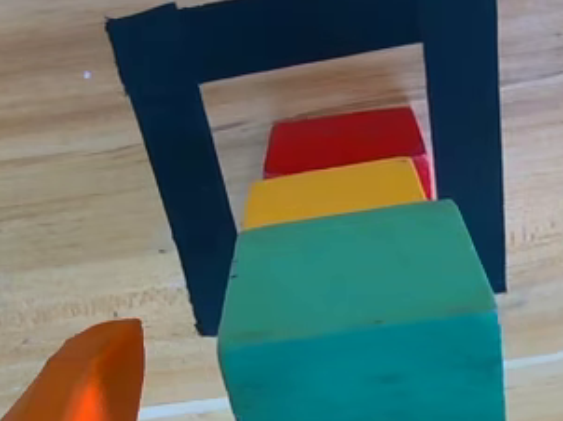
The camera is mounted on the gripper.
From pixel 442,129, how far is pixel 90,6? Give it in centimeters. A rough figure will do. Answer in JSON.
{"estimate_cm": 10}
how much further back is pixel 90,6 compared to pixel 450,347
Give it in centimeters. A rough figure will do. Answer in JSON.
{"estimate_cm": 10}
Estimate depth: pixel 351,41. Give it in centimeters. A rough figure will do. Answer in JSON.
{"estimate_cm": 20}
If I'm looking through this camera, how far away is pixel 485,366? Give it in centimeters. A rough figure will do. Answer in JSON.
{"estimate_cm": 10}
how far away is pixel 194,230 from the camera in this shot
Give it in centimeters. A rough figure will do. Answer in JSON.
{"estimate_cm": 23}
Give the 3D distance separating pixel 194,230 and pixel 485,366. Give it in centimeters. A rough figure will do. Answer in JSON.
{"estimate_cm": 14}
